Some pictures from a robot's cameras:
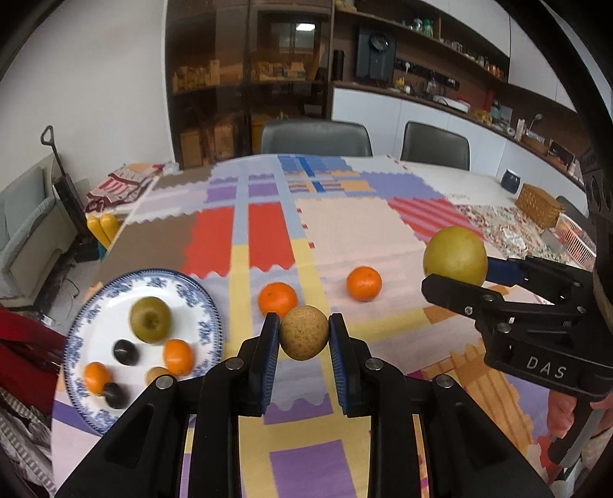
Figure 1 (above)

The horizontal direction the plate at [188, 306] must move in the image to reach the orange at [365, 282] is right.
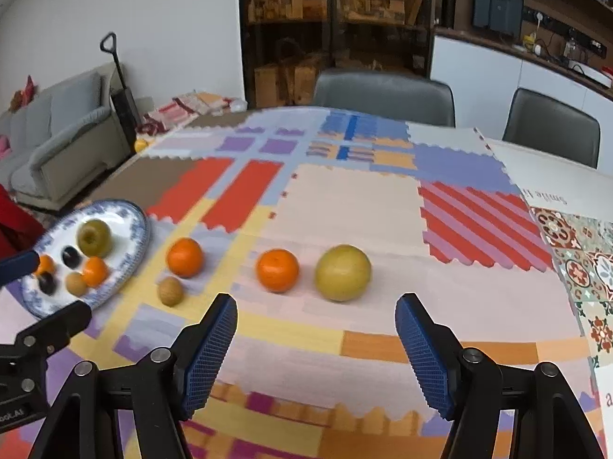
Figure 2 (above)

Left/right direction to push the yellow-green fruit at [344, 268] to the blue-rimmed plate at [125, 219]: left.
